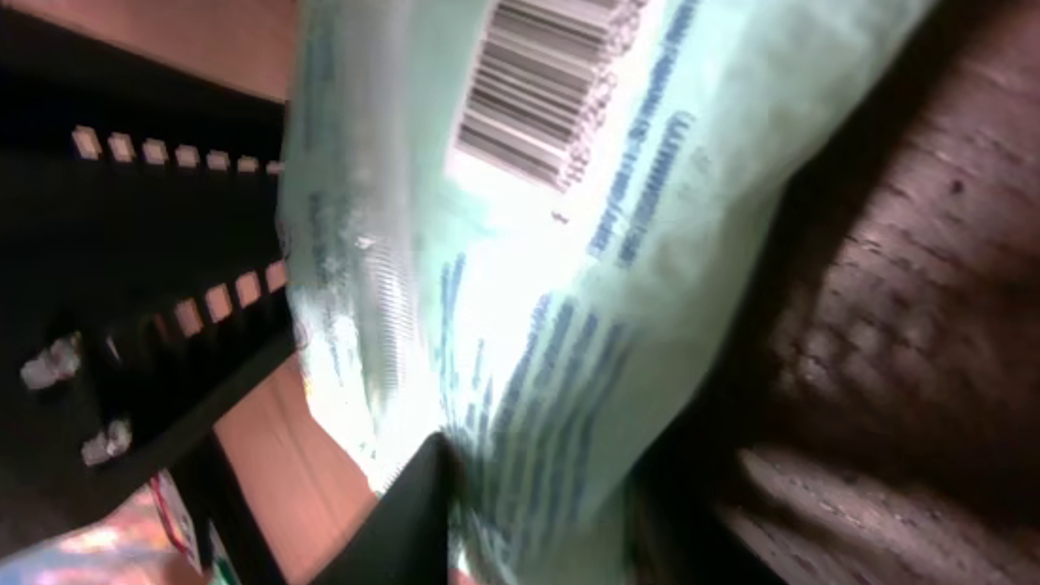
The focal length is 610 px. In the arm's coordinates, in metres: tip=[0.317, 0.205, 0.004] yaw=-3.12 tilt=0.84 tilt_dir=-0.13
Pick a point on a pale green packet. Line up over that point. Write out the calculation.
Pale green packet: pixel (512, 327)
Where the gripper would land: (592, 438)
Offset right in the image ≈ 0.010 m (measured in the arm's xy plane; from this camera angle, the point appears left of the landing spot)
Offset up in the image ≈ 0.032 m
Image right, in the arm's axes = (cos(yaw), sin(yaw)) = (cos(-3.12), sin(-3.12)) = (-1.000, -0.022)
Image up, in the arm's axes = (-sin(yaw), cos(yaw)) = (0.022, -1.000)
Move = offset right * image right + offset up * image up = 0.010 * (-1.000, -0.022) + 0.032 * (0.022, -1.000) = (-0.009, -0.032) m
New position = tip + move = (0.317, 0.205) + (-0.009, -0.032) = (0.308, 0.173) m
Distance to move = sqrt((-0.009)^2 + (-0.032)^2) = 0.033 m
Lined up already (within 0.02 m)? 0.033 >= 0.02, so no
